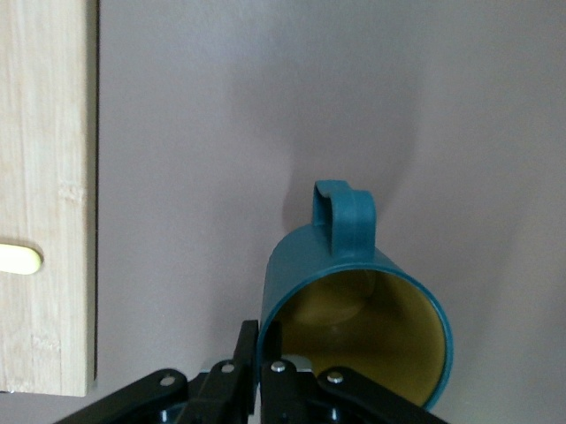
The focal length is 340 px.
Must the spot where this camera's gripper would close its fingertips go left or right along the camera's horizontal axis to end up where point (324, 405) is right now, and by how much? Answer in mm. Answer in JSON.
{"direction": "right", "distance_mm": 23}

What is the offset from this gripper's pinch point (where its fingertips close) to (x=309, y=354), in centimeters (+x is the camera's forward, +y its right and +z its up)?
(2.9, 2.5, -2.0)

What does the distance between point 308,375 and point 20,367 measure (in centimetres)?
29.1

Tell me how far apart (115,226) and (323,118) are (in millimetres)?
178

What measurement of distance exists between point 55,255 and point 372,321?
0.23 meters

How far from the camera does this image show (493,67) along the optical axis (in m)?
0.24

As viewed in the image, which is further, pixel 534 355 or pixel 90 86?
pixel 534 355

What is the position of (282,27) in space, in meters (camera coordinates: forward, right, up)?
(0.229, -0.002, 0.125)

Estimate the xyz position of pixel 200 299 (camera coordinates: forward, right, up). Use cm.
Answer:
(28.4, -7.0, -7.2)

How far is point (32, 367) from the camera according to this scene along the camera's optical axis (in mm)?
284

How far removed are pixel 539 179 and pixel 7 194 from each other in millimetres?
399

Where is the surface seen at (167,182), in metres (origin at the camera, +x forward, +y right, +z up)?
(0.255, -0.088, 0.023)

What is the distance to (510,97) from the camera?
25.1 centimetres

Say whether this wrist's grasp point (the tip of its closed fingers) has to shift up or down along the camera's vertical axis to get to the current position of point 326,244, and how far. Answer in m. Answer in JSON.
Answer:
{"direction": "up", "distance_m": 0.045}

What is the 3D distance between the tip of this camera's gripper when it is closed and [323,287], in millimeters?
64

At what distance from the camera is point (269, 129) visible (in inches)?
9.80

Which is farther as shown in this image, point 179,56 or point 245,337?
point 179,56

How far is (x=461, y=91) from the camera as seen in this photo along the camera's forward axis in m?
0.25

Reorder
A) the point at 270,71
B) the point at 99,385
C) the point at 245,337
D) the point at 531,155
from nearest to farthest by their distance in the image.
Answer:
the point at 245,337 < the point at 270,71 < the point at 531,155 < the point at 99,385

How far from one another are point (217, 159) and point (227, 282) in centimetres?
10.1

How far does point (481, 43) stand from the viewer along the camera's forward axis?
0.784ft

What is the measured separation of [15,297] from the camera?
10.35 inches

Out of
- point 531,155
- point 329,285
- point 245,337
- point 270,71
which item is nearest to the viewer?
point 245,337

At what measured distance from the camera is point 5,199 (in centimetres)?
23.9

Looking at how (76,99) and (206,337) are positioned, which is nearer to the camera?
(76,99)

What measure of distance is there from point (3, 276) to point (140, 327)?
0.11 metres

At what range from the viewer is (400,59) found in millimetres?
240
